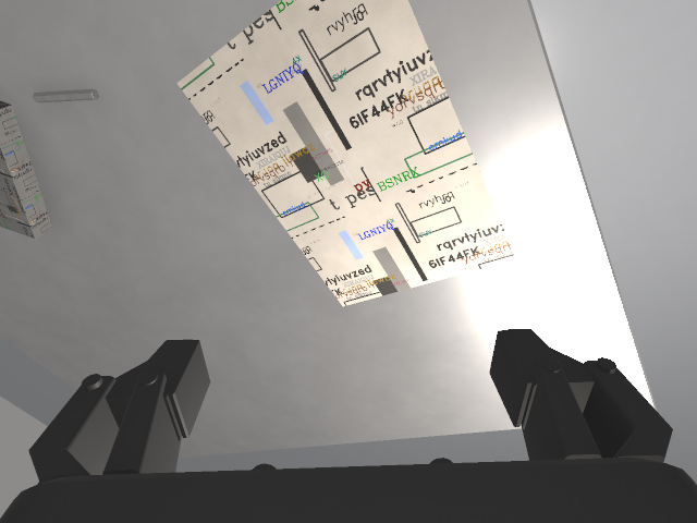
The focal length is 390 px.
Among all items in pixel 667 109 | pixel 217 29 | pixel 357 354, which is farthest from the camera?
pixel 667 109

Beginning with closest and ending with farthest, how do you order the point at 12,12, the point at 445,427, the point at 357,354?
1. the point at 12,12
2. the point at 357,354
3. the point at 445,427

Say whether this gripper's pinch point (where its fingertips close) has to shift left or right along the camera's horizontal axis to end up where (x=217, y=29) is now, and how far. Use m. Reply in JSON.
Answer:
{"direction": "left", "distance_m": 0.108}

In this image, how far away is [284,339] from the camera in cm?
56.1

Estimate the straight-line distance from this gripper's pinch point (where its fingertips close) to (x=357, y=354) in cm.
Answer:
42.8

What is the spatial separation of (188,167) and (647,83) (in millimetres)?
1176

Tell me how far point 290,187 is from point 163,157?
14.0cm

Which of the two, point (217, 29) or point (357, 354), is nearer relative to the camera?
point (217, 29)

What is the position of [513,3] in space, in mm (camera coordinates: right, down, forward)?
(113, -176, 268)

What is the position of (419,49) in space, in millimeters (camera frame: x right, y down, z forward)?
(54, -160, 297)

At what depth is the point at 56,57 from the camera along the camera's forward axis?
369mm

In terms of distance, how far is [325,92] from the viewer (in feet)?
1.09

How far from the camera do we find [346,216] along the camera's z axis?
406 mm

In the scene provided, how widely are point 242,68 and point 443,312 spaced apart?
0.33 meters

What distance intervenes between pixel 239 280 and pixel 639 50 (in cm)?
113.1

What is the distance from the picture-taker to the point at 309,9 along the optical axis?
29.7cm

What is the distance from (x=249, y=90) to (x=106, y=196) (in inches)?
9.66

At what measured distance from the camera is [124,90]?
14.76 inches

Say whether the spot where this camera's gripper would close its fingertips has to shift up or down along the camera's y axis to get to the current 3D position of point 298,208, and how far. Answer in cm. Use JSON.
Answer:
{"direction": "up", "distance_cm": 8.7}

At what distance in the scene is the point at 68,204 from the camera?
0.49 m

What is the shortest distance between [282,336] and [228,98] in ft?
1.06

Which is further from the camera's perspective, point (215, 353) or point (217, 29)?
point (215, 353)

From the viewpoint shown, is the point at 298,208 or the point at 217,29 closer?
the point at 217,29

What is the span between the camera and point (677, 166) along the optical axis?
1121 mm

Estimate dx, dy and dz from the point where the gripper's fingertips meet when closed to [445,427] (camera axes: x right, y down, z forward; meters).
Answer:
(0.151, 0.226, 0.479)

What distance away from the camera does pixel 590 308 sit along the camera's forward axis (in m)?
0.41

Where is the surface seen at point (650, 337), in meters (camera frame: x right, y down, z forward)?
(1.165, 0.292, 1.512)
